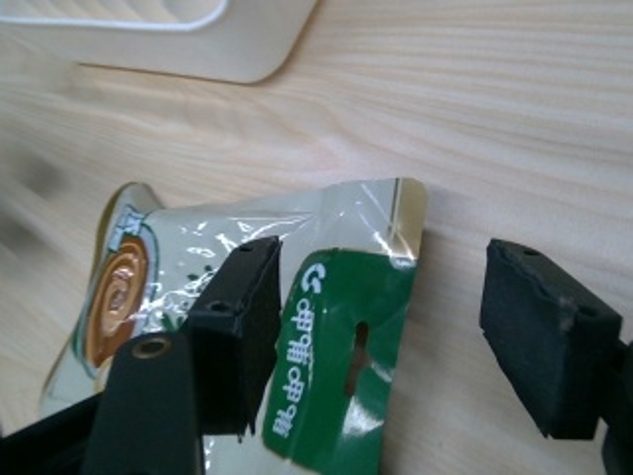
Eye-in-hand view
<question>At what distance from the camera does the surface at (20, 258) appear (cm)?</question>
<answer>Maybe 27.4 cm.</answer>
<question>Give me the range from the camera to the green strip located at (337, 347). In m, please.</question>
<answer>About 0.141 m from the camera.</answer>
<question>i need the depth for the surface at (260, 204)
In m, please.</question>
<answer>Roughly 0.203 m.</answer>
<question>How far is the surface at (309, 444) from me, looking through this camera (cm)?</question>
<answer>The depth is 13.5 cm.</answer>
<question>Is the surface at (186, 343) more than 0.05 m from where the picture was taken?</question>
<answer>Yes.</answer>
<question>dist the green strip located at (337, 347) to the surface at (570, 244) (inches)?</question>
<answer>It's about 3.4 in.</answer>
